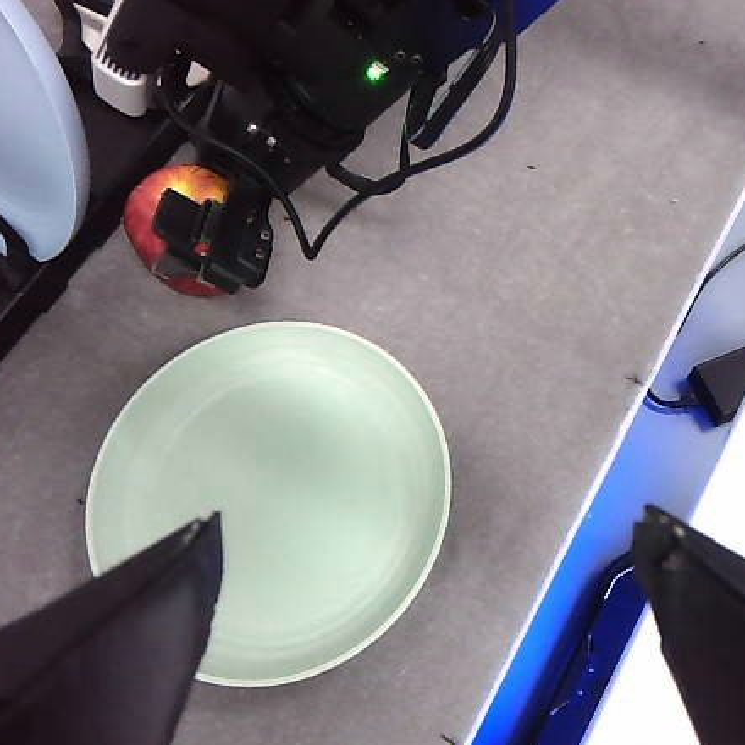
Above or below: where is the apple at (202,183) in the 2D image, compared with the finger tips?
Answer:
above
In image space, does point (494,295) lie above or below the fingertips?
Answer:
above
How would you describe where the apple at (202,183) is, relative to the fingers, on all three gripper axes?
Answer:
left by 13.3 cm / up by 2.1 cm / forward by 34.6 cm
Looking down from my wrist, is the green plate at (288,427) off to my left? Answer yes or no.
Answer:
yes
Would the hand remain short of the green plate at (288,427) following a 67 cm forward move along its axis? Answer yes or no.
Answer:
no
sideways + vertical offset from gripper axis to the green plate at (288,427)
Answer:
left by 8.4 cm / down by 11.4 cm
